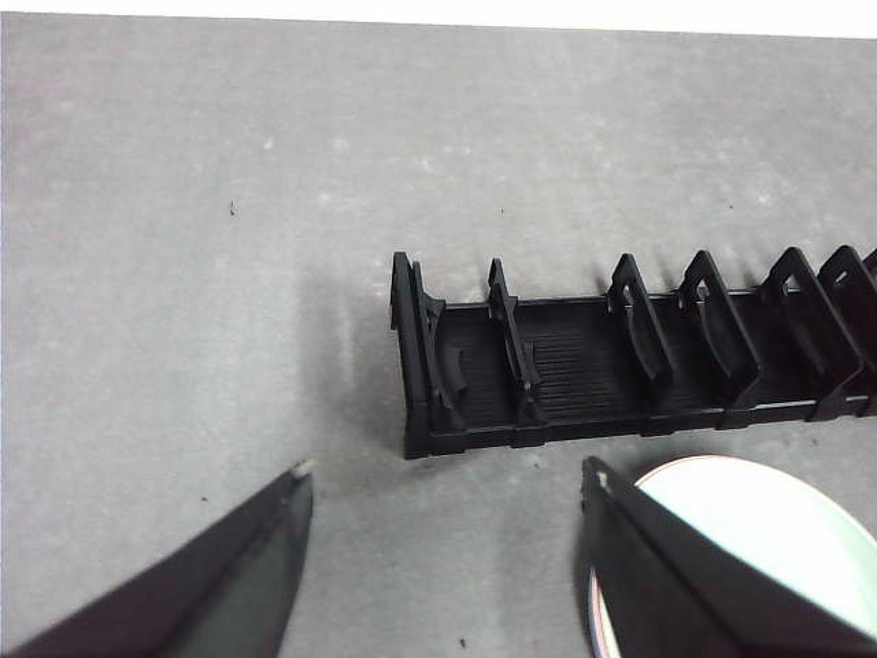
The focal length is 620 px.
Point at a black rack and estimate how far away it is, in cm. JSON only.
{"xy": [617, 369], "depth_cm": 47.2}
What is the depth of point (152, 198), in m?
0.524
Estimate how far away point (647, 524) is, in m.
0.093
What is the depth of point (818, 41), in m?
0.784
